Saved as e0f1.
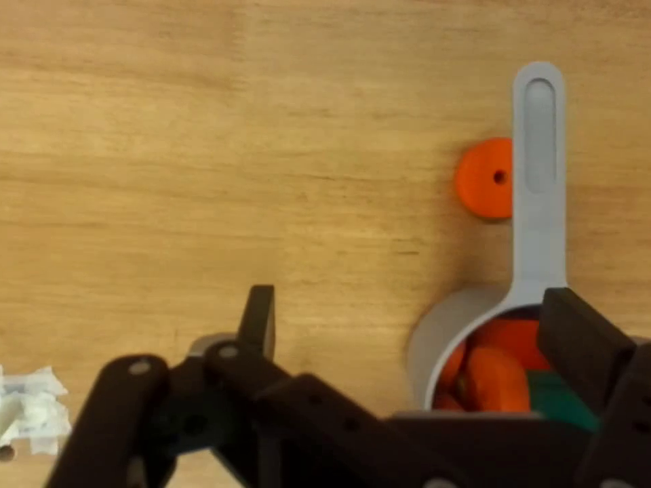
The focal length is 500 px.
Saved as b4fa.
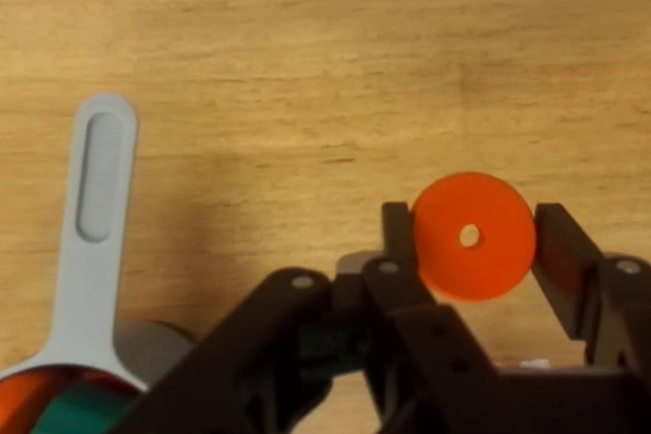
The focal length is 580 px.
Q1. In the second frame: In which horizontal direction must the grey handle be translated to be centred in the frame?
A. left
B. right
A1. B.

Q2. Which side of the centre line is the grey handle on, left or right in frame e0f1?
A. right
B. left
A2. A.

